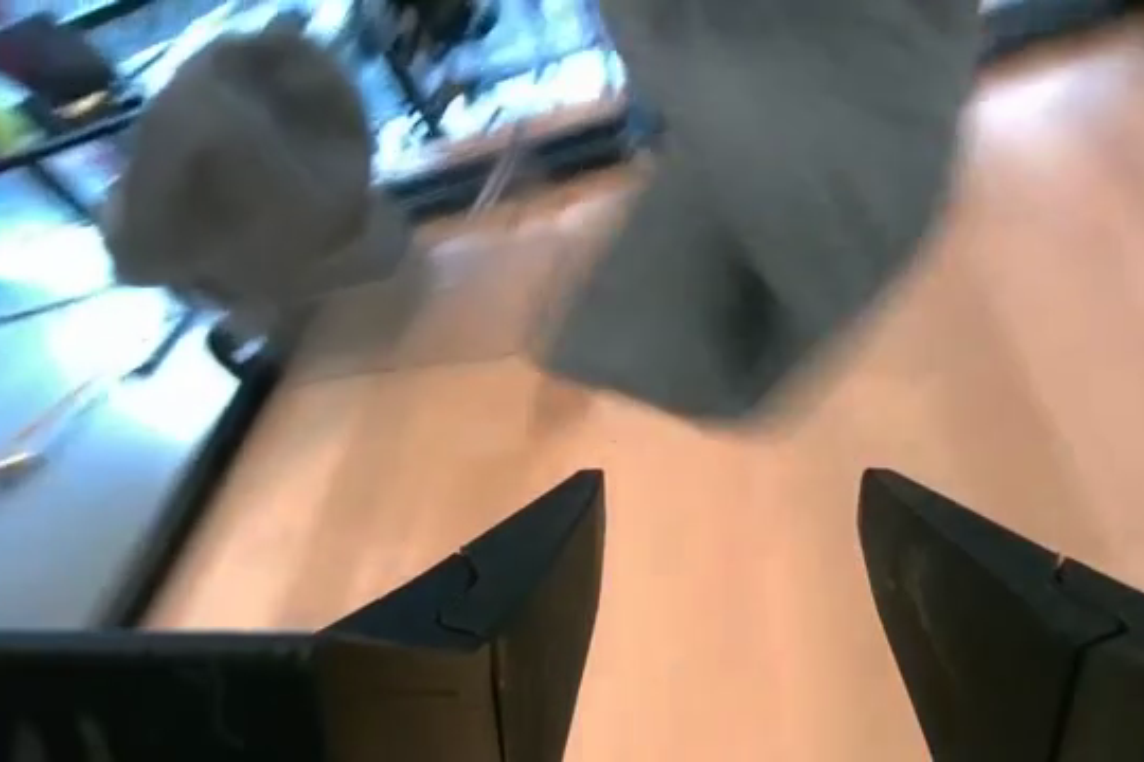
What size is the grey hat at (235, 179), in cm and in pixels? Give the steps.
Real size ≈ 16.3 cm
Edges: (191, 57), (283, 310)
Apparent size = sqrt((283 - 191)^2 + (310 - 57)^2) = 269 px
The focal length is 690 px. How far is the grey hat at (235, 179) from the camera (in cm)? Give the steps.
Distance from the camera = focal length * real size / apparent size = 690 * 16.3 / 269 = 41.8 cm
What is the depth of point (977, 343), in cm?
36.1
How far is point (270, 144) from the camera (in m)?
0.420
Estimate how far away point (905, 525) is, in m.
0.085
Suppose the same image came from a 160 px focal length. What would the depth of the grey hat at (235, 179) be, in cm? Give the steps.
Distance from the camera = focal length * real size / apparent size = 160 * 16.3 / 269 = 9.7 cm
